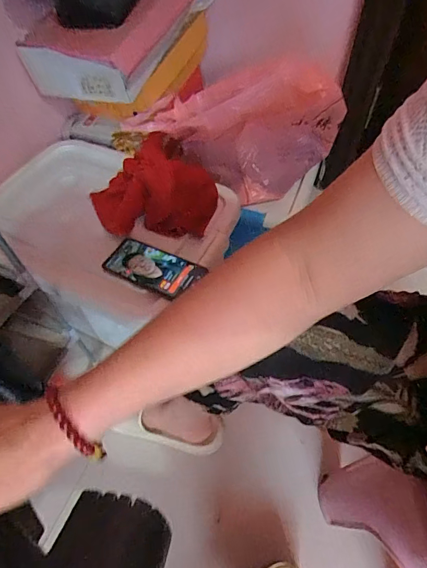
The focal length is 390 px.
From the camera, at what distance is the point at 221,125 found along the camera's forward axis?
801mm

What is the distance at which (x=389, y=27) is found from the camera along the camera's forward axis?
2.502ft

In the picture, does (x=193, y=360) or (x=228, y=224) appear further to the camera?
(x=228, y=224)

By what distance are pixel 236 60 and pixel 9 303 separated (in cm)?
77.3

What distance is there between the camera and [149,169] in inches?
26.93

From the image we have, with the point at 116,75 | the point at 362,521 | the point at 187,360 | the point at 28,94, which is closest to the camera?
the point at 187,360

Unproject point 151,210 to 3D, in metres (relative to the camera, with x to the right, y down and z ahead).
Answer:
(-0.113, -0.132, 0.699)

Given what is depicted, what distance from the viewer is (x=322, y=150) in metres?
0.850

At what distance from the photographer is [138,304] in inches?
23.82

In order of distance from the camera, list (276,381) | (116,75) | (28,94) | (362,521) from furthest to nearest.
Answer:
(28,94) → (116,75) → (362,521) → (276,381)

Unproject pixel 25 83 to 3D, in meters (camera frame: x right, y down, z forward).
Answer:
(-0.391, -0.418, 0.806)

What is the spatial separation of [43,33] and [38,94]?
12.1cm

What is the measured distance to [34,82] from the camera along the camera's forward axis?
806 mm

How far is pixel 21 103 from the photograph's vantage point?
84.4cm

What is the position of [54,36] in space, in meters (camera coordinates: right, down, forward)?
(-0.310, -0.483, 0.756)

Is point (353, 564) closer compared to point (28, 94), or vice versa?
point (353, 564)

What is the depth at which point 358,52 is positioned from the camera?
772 mm

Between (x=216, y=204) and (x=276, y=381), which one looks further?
(x=216, y=204)

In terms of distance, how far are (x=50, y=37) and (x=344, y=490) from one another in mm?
978

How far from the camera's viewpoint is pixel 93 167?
834 mm

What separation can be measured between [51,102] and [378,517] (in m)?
0.981

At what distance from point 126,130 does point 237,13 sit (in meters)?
0.331

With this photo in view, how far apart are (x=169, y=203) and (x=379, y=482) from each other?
56.3 cm
